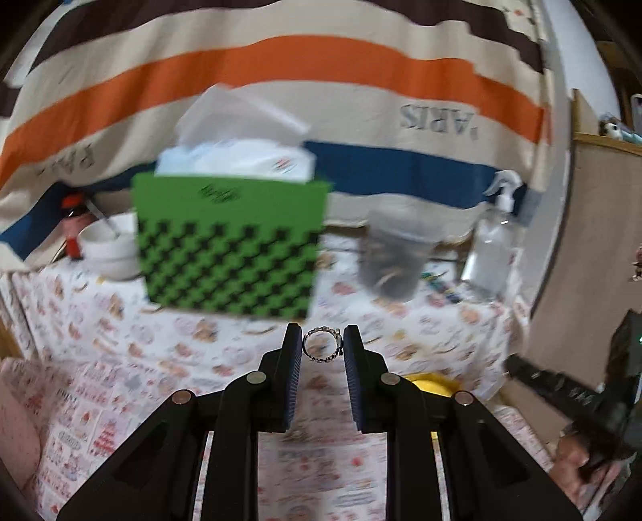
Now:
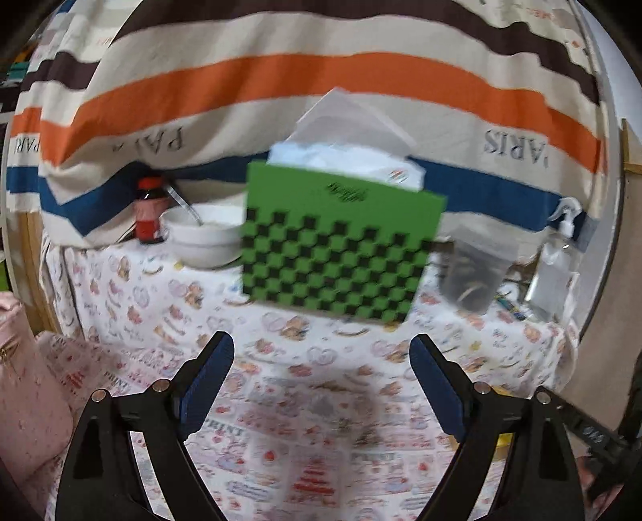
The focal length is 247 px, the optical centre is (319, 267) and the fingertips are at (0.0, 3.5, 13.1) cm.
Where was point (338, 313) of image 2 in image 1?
[237, 314]
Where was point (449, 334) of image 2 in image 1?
[367, 325]
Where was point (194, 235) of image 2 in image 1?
[105, 250]
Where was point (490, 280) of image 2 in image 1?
[410, 264]
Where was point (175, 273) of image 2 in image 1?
[99, 287]
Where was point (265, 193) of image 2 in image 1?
[148, 205]
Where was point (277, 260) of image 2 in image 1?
[169, 268]
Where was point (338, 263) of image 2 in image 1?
[223, 265]
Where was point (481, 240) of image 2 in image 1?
[395, 224]
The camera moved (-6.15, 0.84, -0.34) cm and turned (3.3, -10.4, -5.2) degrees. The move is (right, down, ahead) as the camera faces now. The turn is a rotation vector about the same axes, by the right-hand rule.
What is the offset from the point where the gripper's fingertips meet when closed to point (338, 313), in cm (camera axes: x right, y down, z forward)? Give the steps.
Match in image 1: (237, 314)
Lens distortion: small
With the camera's turn undone = (237, 314) rotated by (-3.3, 10.4, 5.2) degrees = (279, 321)
Disparity in x = 279 - 338 = -59 px
Pixels from centre = 279 - 319 = -40 px
Depth = (focal length * move right - pixels from centre * move ahead) / disparity = (247 * (-6.15) - (-40) * (-0.34)) / (-59) = (-1519.05 - 13.6) / (-59) = -1532.65 / (-59) = 26.0 cm
Right of the camera = (x - centre x) * depth / focal length = (338 - 319) * 26.0 / 247 = 2.0 cm
Down from the camera = (y - centre y) * depth / focal length = (313 - 267) * 26.0 / 247 = 4.8 cm
From the fingertips = (right, down, depth) - fingertips = (2.0, 4.8, 26.0) - (0.0, 3.5, 13.1) = (2.0, 1.3, 12.9) cm
Between the fingers? no
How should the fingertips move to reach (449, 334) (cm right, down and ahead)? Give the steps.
Match in image 1: (367, 325)
Lens distortion: too large to triangulate
Depth ~ 26.9 cm
Right of the camera ~ 16.2 cm
Down from the camera ~ 8.4 cm
From the fingertips = (right, down, depth) - fingertips = (16.2, 8.4, 26.9) - (0.0, 3.5, 13.1) = (16.2, 4.9, 13.8) cm
Between the fingers? no
